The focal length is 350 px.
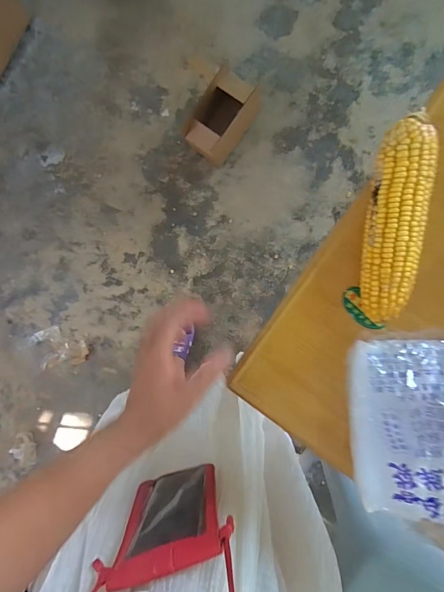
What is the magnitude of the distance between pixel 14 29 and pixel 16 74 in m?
0.113

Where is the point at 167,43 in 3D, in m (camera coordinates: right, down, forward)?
(-0.155, -0.715, 1.002)

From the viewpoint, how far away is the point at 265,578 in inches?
15.46

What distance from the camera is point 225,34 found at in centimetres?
97.4

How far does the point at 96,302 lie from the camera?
1.100m

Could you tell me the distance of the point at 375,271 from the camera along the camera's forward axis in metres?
0.295

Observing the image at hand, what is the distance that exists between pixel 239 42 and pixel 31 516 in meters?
1.141

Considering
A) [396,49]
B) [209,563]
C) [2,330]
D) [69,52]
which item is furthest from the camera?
[2,330]

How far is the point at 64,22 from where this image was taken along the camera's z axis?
3.402 feet

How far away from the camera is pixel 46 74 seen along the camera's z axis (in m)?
1.057

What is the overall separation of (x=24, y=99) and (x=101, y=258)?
532mm

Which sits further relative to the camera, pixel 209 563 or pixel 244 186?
pixel 244 186

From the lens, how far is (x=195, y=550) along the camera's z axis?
0.367 m

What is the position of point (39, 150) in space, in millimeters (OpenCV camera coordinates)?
(-555, -443, 1076)

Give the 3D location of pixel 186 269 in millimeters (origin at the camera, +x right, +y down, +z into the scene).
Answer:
(-105, -80, 1054)

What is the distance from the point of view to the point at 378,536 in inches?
29.90

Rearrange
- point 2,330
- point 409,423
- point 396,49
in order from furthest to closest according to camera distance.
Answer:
point 2,330 → point 396,49 → point 409,423

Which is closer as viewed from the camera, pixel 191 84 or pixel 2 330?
pixel 191 84

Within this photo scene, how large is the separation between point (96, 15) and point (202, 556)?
1.298 m

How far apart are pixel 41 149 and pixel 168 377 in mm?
1047

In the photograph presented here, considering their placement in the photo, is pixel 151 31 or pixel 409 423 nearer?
pixel 409 423

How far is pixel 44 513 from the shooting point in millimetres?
269

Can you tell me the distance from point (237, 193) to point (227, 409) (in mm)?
620
